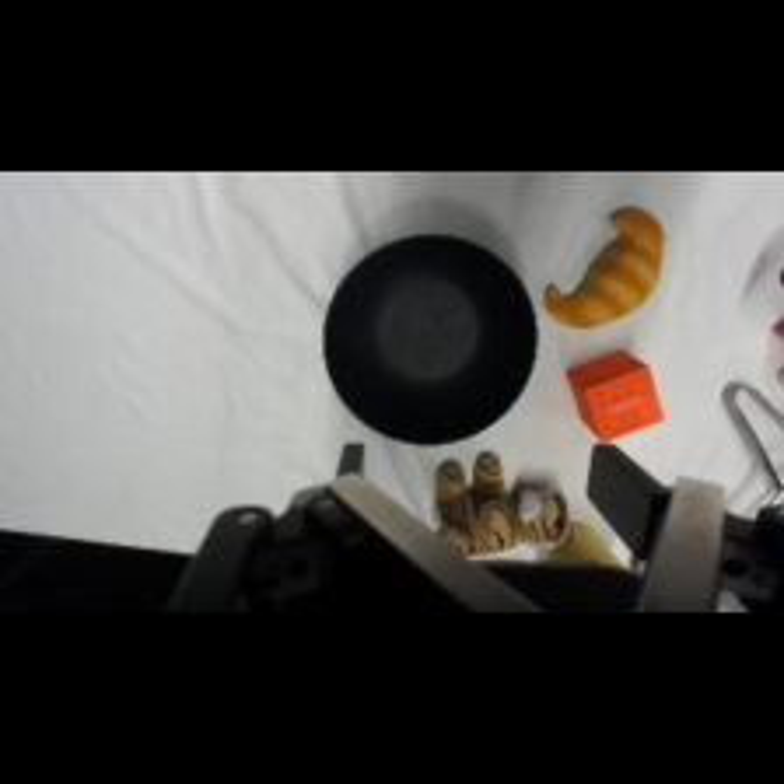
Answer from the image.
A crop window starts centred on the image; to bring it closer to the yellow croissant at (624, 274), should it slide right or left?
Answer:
right
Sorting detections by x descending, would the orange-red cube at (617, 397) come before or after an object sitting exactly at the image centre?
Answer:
before
